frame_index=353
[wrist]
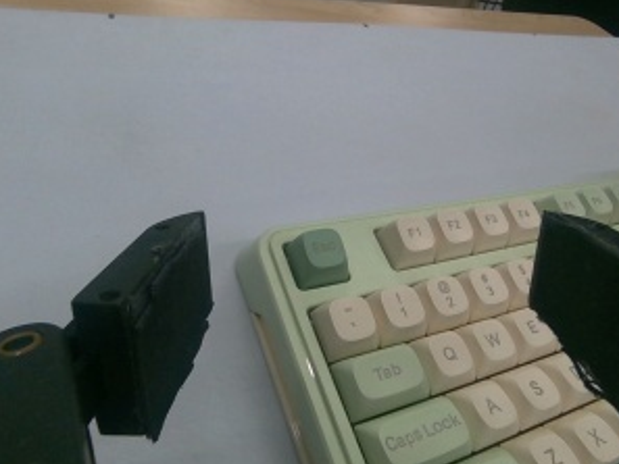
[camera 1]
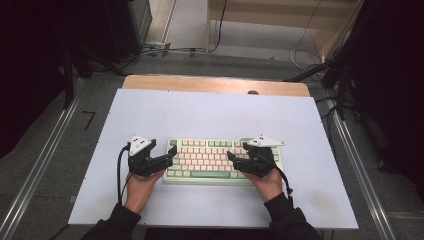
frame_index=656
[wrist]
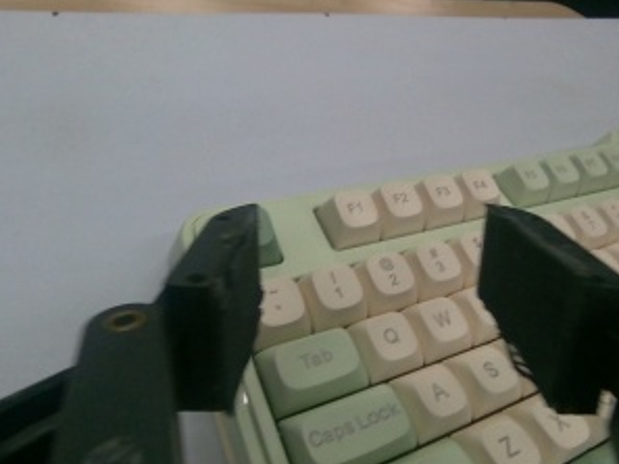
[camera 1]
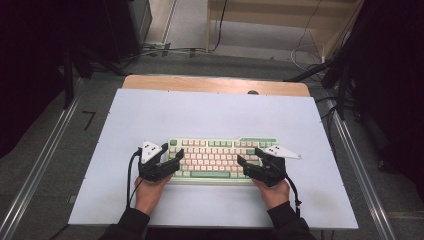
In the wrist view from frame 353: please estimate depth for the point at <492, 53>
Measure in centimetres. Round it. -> The point at <492, 53> sits about 40 centimetres away.
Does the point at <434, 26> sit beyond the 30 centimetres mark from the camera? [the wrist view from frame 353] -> Yes.
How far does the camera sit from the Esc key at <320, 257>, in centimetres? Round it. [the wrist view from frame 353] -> The Esc key at <320, 257> sits about 15 centimetres away.
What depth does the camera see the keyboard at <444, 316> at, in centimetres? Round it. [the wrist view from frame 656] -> It's 14 centimetres away.
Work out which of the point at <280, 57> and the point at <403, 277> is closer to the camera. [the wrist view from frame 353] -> The point at <403, 277>, it seems.
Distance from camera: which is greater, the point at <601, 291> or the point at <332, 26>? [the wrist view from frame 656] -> The point at <332, 26>, I'd say.
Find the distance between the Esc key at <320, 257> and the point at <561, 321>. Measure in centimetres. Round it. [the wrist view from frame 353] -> Estimated: 8 centimetres.
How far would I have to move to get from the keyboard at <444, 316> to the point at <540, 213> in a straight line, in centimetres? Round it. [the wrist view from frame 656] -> My estimate is 8 centimetres.
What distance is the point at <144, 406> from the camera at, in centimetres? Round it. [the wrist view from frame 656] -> Around 5 centimetres.
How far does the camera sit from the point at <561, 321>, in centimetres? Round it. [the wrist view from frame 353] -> I'd say 9 centimetres.
